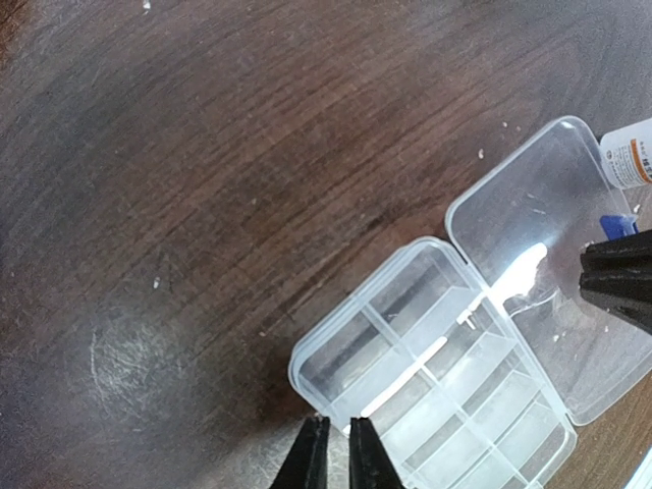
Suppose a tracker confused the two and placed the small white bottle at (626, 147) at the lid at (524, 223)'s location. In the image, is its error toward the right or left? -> Left.
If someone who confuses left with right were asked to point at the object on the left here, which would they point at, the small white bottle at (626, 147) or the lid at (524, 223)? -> The small white bottle.
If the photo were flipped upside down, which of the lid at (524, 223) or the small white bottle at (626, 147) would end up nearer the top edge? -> The lid.
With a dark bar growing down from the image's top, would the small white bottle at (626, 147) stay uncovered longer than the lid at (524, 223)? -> No.
